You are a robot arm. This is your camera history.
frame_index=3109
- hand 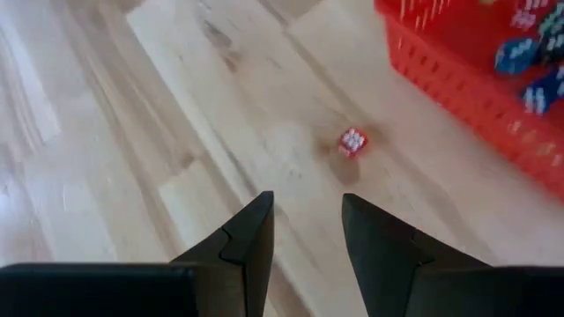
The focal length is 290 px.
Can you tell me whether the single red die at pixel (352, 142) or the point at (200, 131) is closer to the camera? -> the single red die at pixel (352, 142)
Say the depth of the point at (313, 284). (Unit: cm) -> 16.2 cm
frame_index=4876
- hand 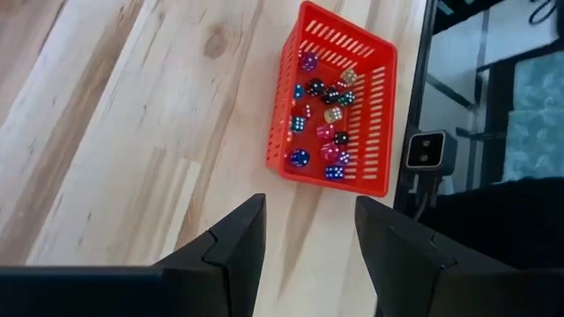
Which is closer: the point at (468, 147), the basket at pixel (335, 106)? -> the basket at pixel (335, 106)
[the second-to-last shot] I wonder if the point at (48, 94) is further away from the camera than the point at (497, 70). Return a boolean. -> true
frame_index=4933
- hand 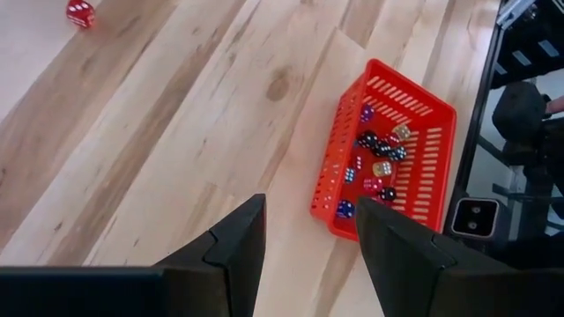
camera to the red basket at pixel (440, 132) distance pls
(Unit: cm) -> 28.4 cm
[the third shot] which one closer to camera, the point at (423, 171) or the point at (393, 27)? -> the point at (423, 171)
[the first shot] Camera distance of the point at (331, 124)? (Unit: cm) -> 18.0 cm
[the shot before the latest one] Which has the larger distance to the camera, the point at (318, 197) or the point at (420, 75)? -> the point at (420, 75)
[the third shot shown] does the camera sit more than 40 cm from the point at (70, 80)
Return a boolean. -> false
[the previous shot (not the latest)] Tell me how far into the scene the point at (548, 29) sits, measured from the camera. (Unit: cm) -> 208.5 cm
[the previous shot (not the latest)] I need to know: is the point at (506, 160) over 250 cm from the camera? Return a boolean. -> false
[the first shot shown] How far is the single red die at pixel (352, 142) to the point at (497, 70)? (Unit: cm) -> 9.6 cm
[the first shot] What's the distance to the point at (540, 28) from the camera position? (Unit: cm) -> 16.1 cm
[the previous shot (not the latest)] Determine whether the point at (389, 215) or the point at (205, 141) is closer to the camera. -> the point at (389, 215)
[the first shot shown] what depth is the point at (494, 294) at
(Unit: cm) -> 3.9 cm
